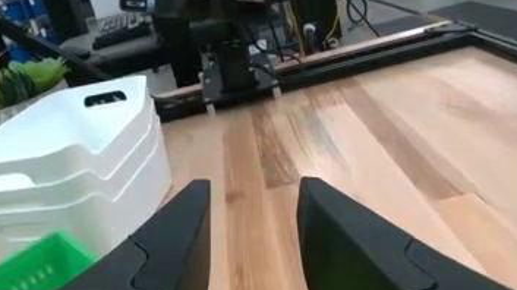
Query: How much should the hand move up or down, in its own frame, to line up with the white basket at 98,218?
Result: Move 18.5 cm down.
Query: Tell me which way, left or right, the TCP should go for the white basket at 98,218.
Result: It's left for the white basket at 98,218.
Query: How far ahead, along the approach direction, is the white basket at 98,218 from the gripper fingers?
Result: Something like 27.5 cm.
